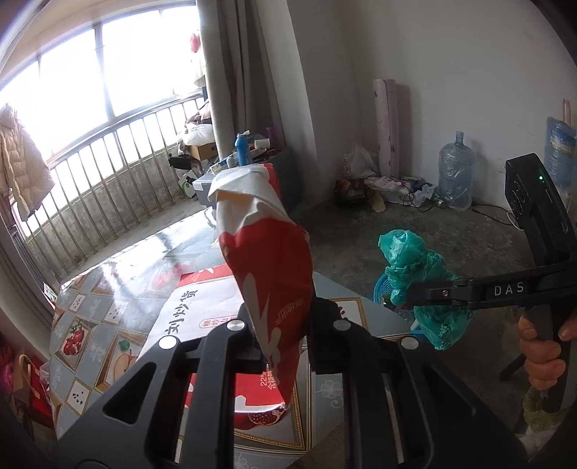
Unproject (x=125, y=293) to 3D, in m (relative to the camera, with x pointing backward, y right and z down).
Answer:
(-0.359, -0.348, 0.134)

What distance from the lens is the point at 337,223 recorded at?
1262 millimetres

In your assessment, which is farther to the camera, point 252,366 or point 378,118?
point 378,118

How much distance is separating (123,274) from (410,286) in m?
0.563

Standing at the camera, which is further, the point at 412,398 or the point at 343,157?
the point at 343,157

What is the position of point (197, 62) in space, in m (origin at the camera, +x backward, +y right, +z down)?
(-1.474, -0.849, -1.528)

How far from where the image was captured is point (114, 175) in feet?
5.273

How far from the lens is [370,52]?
1175mm

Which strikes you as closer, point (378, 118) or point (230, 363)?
point (230, 363)

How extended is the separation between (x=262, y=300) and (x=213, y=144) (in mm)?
1664

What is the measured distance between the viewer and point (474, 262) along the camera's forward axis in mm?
781

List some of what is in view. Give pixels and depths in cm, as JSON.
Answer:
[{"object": "crumpled red-and-white paper bag", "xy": [267, 260], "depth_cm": 7.0}]

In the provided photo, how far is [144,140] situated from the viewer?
1.715 m

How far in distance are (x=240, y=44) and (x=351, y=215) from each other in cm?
135.4

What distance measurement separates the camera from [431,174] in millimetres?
1388

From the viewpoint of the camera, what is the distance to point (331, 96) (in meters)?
1.283

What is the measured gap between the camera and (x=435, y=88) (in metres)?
1.023

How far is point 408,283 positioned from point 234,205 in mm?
160
